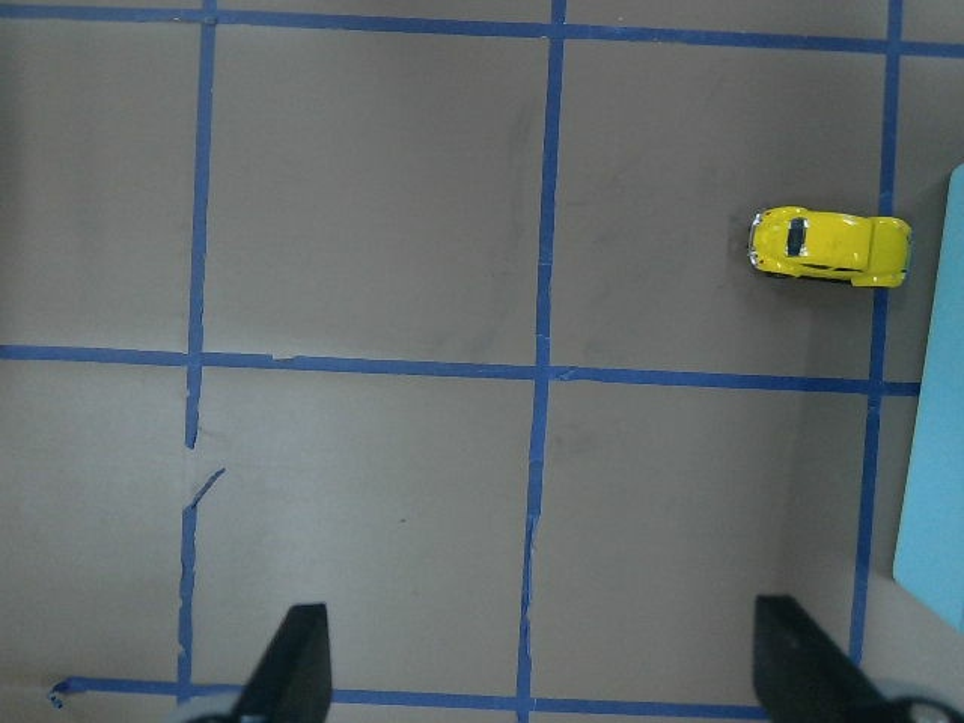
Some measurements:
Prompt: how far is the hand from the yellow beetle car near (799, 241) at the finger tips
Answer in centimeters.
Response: About 38.6 cm from the yellow beetle car near (799, 241).

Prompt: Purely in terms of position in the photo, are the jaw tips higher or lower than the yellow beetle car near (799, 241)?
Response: In the photo, the jaw tips appear lower than the yellow beetle car near (799, 241).

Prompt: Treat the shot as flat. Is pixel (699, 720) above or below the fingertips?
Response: Pixel (699, 720) appears below the fingertips in the shot.

